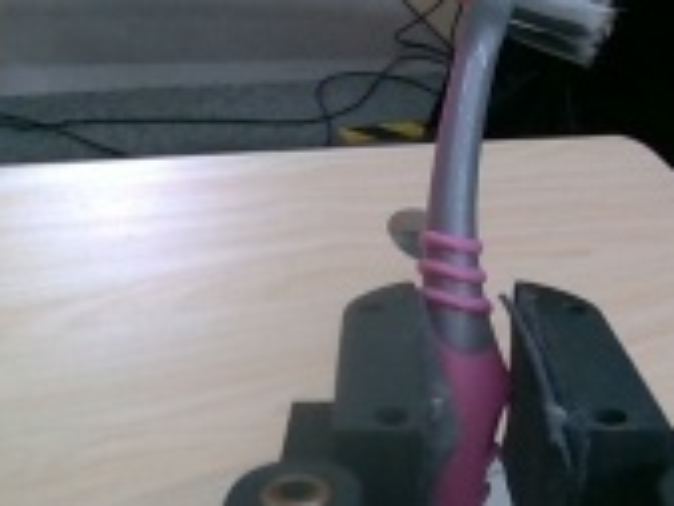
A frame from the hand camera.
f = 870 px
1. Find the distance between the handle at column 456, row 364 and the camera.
9.5 cm
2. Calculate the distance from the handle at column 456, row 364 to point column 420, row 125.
191.1 cm
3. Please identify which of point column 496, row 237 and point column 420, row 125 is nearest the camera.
point column 496, row 237
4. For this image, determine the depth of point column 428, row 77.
217.0 cm
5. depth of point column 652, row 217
58.0 cm
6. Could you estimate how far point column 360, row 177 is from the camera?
52.0 cm
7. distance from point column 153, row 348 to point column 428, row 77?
187.8 cm
